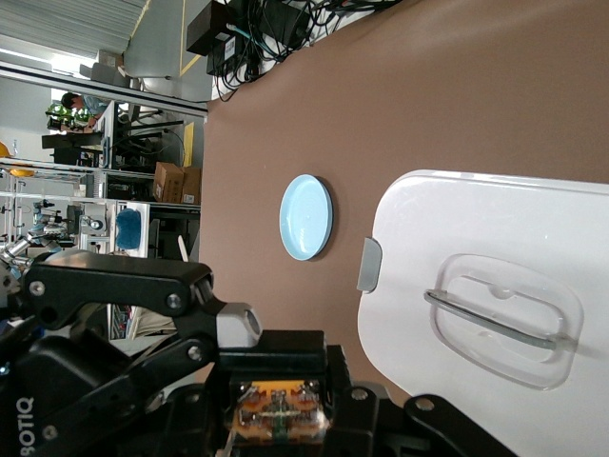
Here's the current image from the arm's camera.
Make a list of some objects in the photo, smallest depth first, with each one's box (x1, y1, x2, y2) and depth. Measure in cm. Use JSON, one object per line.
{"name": "white plastic storage box", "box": [359, 171, 609, 457], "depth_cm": 32.3}
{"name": "light blue plate", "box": [280, 174, 333, 261], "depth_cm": 79.0}
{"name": "black power adapter", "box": [259, 0, 310, 49], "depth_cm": 88.2}
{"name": "black power adapter", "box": [186, 0, 233, 56], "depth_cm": 108.0}
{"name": "black power adapter", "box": [206, 35, 246, 76], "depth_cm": 115.3}

